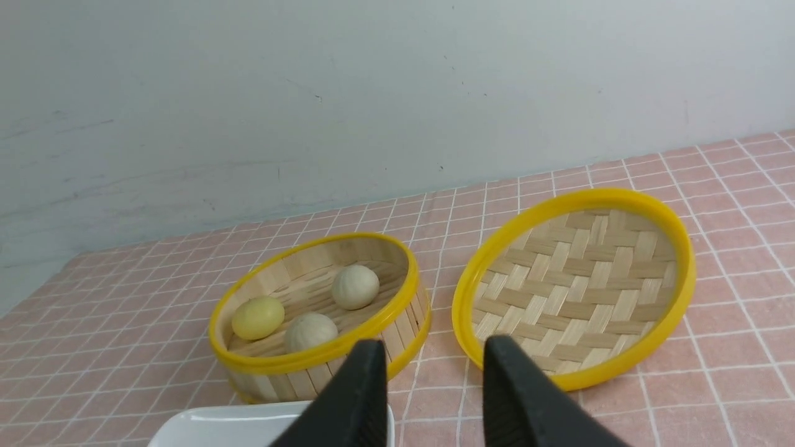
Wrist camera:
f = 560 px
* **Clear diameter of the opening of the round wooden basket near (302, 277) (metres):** 0.219
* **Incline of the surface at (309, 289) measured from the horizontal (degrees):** 3
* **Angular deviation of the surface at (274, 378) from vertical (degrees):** 0
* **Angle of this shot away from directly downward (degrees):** 65
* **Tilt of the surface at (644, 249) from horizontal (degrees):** 30
